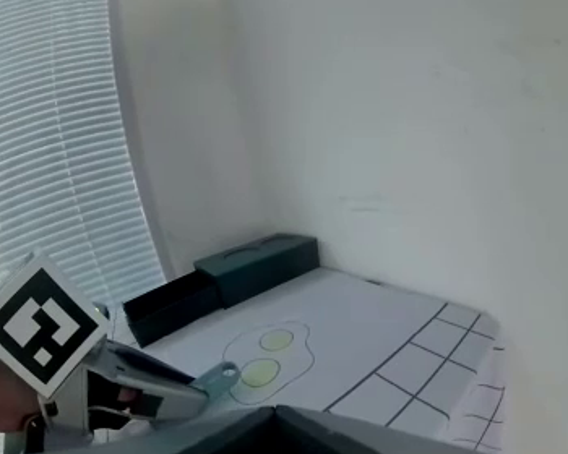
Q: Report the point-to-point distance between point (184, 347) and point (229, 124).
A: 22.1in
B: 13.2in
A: A: 22.1in
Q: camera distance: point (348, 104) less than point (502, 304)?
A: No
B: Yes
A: A: No
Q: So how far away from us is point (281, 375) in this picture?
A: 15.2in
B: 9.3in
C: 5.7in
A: B: 9.3in
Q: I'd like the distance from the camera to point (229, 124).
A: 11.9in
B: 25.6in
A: B: 25.6in
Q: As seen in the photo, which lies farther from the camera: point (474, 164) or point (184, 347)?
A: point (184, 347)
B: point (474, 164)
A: A: point (184, 347)
